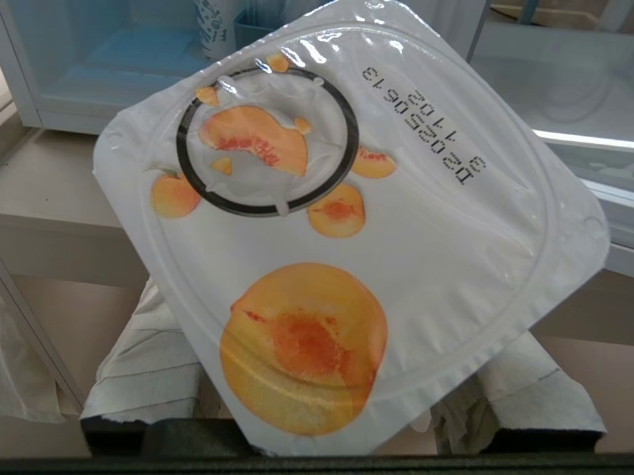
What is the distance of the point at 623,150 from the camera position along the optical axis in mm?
447

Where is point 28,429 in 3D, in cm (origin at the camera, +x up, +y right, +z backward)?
(-35.1, -52.8, -73.9)

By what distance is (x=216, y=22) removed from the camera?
1.504 feet

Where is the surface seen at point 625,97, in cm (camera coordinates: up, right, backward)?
(19.5, 42.9, -64.2)

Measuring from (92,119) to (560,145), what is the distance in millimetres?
467

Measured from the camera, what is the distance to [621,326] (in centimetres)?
43.3

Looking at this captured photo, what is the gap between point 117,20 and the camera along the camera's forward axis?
20.02 inches

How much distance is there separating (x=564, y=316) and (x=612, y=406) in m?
0.37

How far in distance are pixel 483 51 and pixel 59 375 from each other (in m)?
0.81

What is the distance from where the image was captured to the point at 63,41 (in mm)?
423

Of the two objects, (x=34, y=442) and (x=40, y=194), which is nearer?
(x=40, y=194)

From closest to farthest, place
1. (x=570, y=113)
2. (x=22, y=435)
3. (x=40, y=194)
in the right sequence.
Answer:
(x=40, y=194) → (x=570, y=113) → (x=22, y=435)

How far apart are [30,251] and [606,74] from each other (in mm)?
816

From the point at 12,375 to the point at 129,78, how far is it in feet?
1.82

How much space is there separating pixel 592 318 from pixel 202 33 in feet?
1.63

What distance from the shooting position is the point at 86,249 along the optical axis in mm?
383

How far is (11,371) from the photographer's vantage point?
0.67 m

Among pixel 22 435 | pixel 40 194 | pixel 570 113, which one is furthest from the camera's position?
pixel 22 435

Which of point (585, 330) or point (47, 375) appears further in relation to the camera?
point (47, 375)

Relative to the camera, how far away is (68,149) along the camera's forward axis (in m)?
0.43

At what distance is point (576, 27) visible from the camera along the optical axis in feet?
2.29

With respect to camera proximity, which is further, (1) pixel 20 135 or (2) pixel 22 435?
(2) pixel 22 435

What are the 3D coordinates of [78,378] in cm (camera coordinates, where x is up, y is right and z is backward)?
(-21.7, -36.7, -63.0)
